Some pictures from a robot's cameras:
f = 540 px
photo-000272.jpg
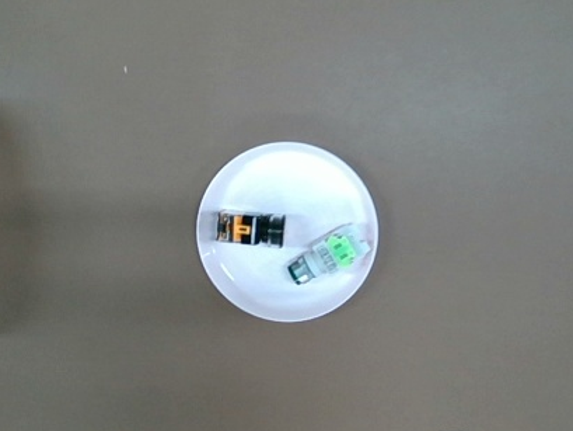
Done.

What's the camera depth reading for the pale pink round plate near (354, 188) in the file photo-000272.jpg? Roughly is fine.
55 cm
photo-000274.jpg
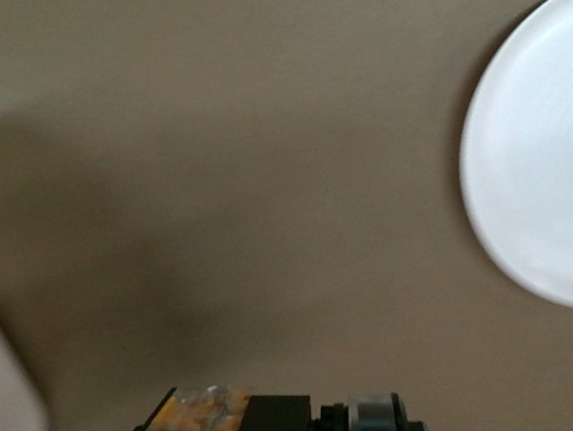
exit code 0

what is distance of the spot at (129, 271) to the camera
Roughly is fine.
34 cm
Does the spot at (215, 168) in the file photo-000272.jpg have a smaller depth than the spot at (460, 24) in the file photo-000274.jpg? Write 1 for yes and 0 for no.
0
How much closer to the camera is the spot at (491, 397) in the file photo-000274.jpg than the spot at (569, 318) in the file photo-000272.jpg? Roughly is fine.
21 cm
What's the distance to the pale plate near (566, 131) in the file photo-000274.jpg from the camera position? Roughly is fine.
29 cm
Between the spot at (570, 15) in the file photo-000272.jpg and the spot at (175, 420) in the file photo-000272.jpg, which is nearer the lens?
The spot at (570, 15) in the file photo-000272.jpg
